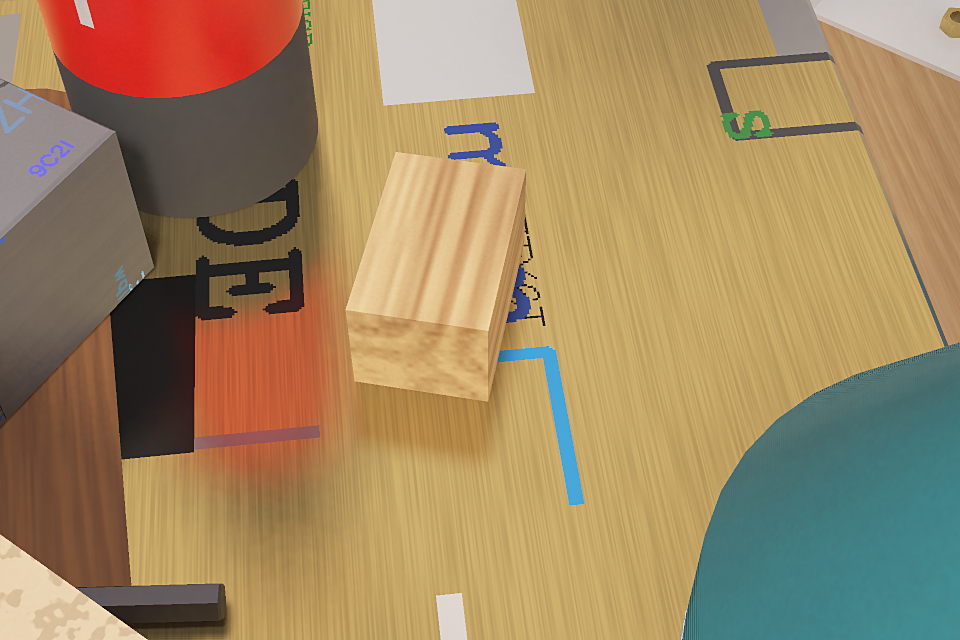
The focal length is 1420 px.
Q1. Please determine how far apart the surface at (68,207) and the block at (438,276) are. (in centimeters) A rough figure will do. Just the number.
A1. 8

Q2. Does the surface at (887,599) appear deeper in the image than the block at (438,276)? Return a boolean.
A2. false

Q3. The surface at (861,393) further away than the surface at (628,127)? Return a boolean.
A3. false

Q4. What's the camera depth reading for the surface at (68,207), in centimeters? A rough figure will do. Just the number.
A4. 30

